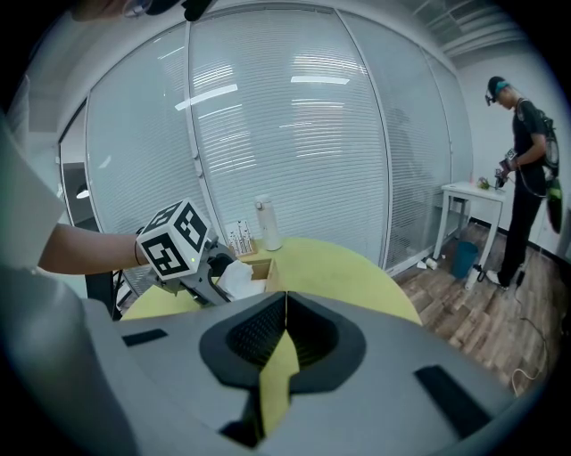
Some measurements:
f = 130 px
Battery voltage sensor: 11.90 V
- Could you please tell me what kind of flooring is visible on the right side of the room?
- Wood-look flooring
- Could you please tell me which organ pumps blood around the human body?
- The heart
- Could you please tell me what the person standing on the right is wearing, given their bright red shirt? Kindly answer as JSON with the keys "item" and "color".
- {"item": "shirt", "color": "black, not bright red"}
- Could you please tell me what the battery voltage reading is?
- 11.90 V
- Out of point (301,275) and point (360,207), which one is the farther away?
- Point (360,207)
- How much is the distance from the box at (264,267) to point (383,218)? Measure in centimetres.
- 89 cm
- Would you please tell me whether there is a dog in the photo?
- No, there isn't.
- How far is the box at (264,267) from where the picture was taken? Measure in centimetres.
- 30 cm
